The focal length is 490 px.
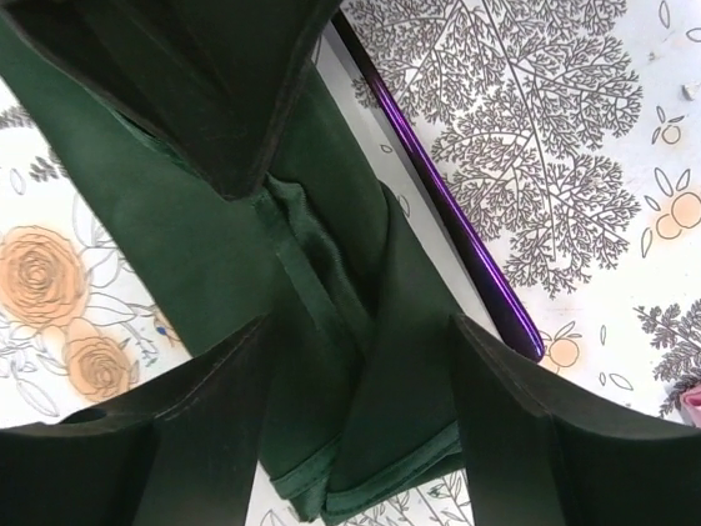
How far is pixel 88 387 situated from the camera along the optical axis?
0.192m

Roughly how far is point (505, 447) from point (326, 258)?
0.085 meters

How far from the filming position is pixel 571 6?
14.6 cm

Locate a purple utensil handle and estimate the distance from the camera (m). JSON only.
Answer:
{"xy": [452, 226], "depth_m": 0.161}

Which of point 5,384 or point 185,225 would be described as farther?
point 5,384

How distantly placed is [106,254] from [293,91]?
0.106 metres

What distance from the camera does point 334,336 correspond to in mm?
154

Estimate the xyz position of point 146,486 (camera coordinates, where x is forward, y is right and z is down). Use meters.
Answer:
(0.062, -0.025, 0.028)

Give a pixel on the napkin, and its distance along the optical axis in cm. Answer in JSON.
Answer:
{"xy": [340, 270], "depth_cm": 15.3}

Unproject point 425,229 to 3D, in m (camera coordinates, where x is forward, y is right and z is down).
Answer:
(0.164, 0.025, -0.011)

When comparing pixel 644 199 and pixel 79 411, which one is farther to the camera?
pixel 644 199

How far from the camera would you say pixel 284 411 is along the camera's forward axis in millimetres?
160

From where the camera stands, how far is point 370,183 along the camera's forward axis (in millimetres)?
154

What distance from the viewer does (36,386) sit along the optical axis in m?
0.195

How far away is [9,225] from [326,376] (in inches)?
5.21

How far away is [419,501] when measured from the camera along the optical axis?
18.1cm

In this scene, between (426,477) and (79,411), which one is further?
(426,477)

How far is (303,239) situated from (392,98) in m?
0.054

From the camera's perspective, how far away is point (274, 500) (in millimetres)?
189
